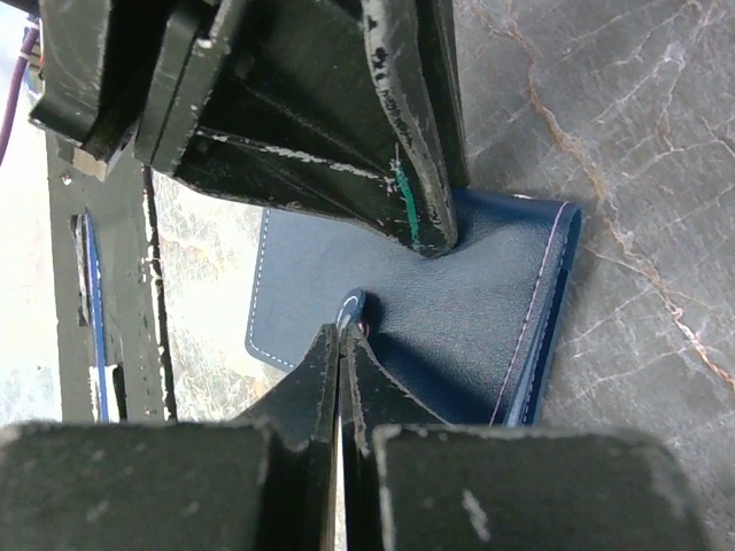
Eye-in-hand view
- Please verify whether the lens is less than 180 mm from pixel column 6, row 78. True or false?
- False
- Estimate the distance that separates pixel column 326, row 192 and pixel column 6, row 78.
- 431 mm
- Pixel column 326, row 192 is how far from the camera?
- 132 mm
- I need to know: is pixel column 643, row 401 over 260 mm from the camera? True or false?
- False
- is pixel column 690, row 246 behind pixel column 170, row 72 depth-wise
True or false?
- True
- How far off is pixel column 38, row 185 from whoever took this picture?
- 352 mm
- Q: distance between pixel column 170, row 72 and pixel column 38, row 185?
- 340 mm
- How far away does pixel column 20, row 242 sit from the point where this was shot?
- 366 mm
